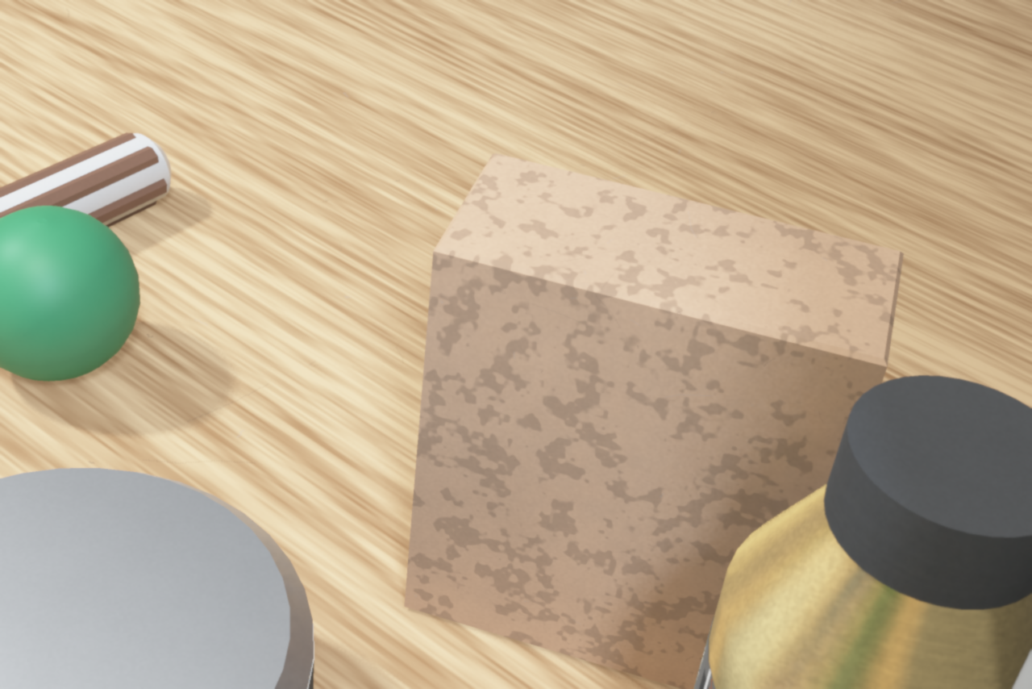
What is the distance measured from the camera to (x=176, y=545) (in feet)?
0.85

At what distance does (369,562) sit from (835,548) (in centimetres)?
13.9

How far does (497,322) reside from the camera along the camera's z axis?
24.9 cm

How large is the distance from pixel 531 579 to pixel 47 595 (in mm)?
89

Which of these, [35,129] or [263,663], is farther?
[35,129]

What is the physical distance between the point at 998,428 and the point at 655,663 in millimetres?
115

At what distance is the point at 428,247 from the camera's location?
400 mm

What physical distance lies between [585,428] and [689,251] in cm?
3.6

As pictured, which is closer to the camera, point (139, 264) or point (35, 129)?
point (139, 264)

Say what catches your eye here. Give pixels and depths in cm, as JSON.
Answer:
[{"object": "box", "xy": [625, 407], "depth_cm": 25.2}]

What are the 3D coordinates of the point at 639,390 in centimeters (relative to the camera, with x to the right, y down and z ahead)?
(2.1, 0.8, 24.9)

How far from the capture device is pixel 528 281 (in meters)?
0.24

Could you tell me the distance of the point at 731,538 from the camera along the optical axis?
263 mm

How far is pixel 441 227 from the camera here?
40.8 centimetres

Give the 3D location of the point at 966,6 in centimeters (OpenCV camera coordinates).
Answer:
(17.1, -12.9, 56.1)

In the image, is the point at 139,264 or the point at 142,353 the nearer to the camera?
the point at 142,353

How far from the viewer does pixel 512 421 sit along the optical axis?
10.30 inches

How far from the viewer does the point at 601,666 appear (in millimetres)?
294
